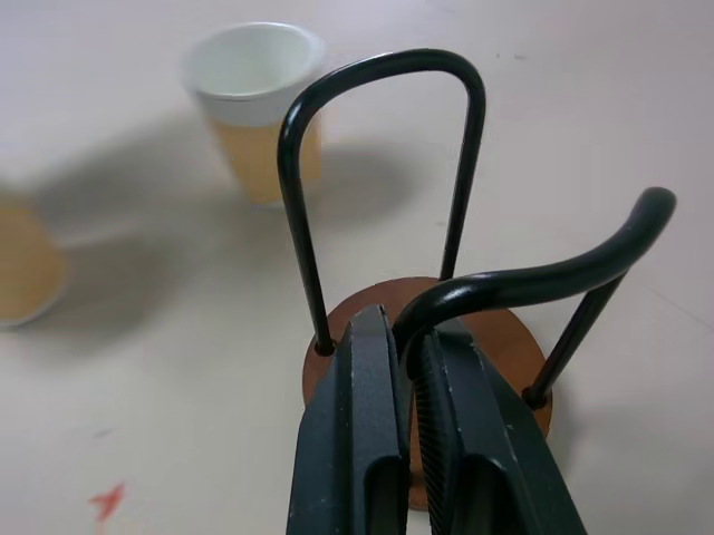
Length of the straight line joining the spot at (83, 255) and the paper cup at (258, 107)?
Answer:
They're about 14.9 centimetres apart.
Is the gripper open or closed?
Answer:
Nearly closed, around a black rod
So which is further, the spot at (222, 38) or the spot at (428, 349)?
Answer:
That would be the spot at (222, 38).
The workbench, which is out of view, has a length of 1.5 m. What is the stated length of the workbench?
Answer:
1.5 m
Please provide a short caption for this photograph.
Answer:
A gripper reaches a black bent-metal object on a round brown base on a pale surface.
Give the 3D distance separating the spot at (222, 38) and the spot at (662, 194).
Answer:
approx 23.7 centimetres
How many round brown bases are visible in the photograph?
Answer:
One
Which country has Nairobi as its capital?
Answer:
Nairobi is the capital of Kenya.
